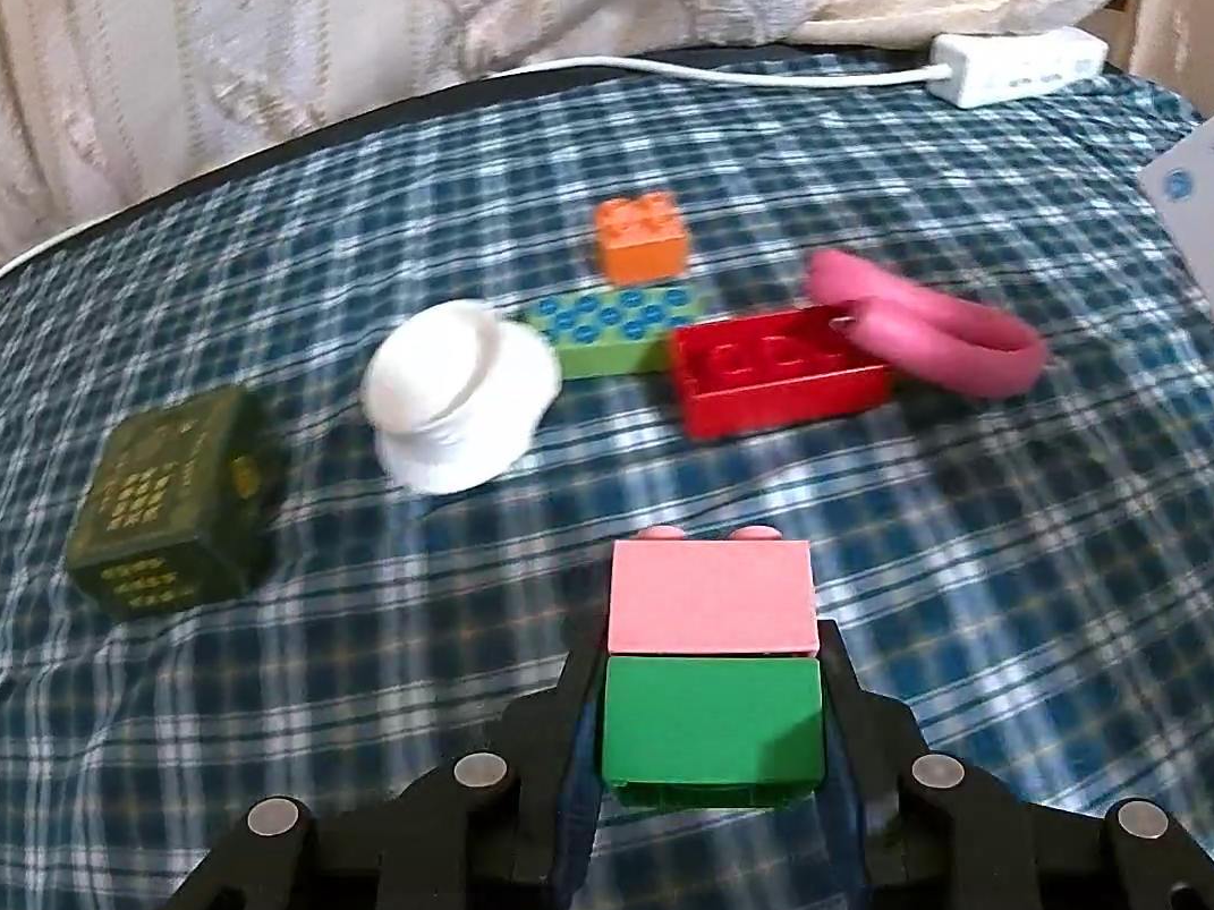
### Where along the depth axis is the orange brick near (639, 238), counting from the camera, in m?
0.257 meters

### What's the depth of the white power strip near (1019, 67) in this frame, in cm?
38.7 centimeters

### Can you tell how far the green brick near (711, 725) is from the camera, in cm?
9.6 centimeters

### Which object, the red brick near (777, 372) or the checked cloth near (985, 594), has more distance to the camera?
the red brick

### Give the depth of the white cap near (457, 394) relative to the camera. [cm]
19.8 centimeters

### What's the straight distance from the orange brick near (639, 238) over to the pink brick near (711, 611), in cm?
18.7 centimeters

